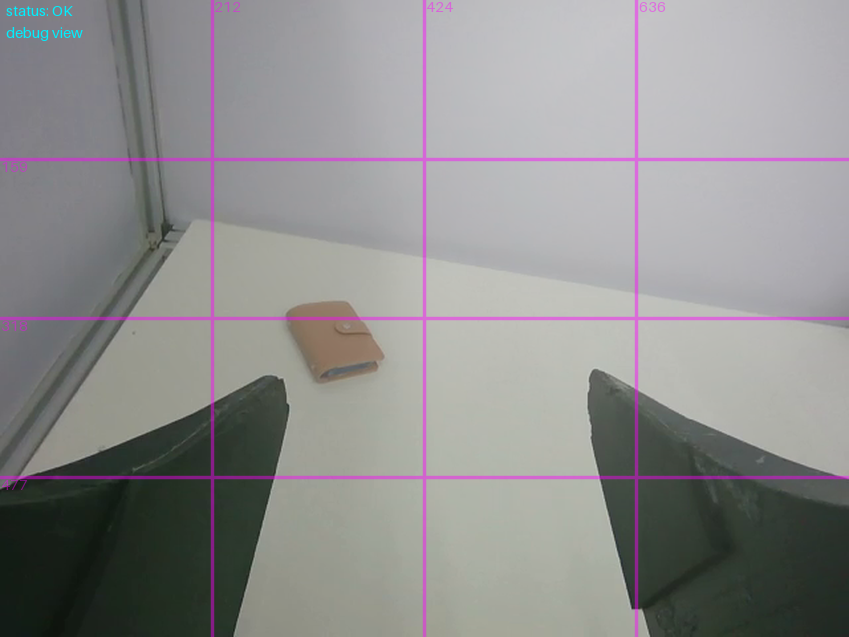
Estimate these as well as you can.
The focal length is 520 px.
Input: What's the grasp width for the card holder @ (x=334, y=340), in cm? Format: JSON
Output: {"answer_cm": 8.0}
